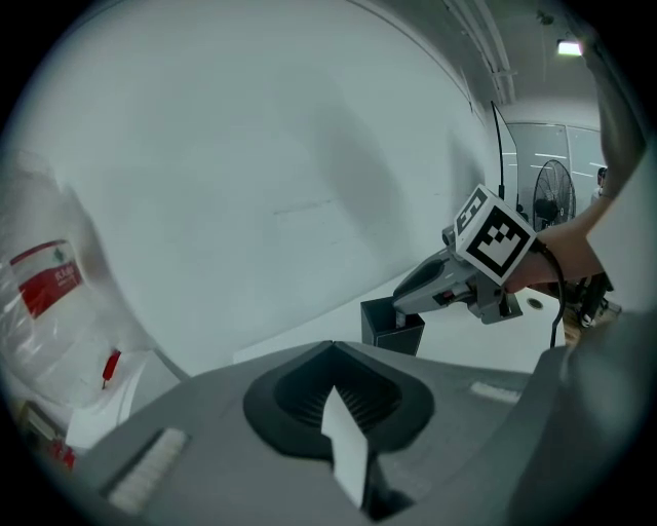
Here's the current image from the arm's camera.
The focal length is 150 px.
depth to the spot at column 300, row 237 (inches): 15.4
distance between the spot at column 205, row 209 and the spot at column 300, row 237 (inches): 9.0
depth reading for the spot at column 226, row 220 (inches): 11.5
